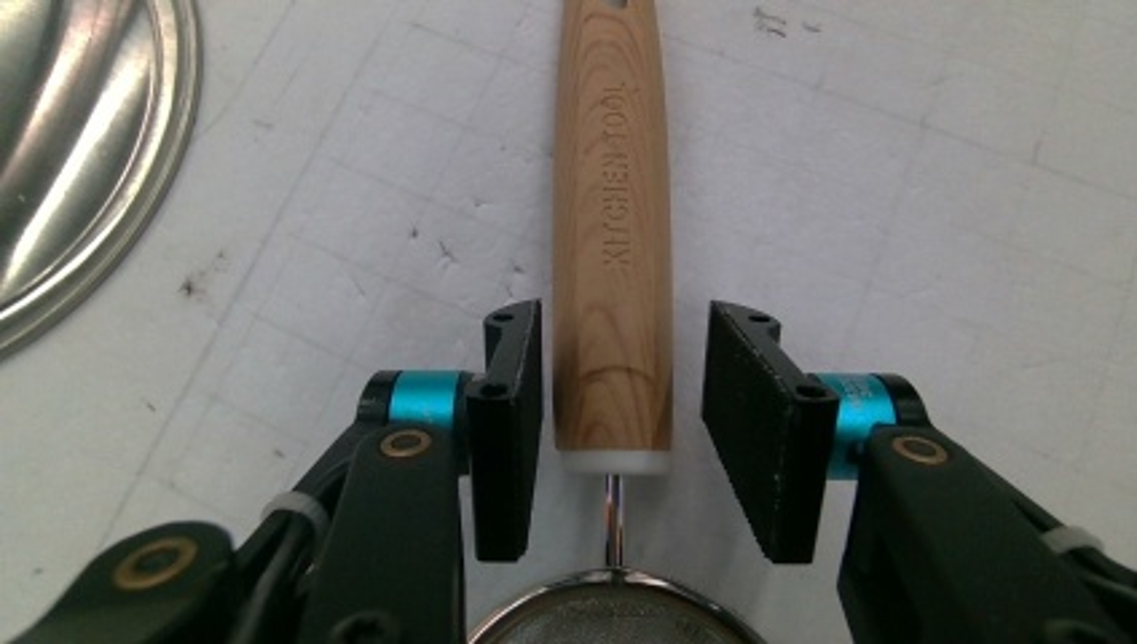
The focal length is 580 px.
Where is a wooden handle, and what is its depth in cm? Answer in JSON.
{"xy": [610, 159], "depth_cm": 11.7}
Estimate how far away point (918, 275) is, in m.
0.123
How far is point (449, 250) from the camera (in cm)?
12.9
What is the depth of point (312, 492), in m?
0.067
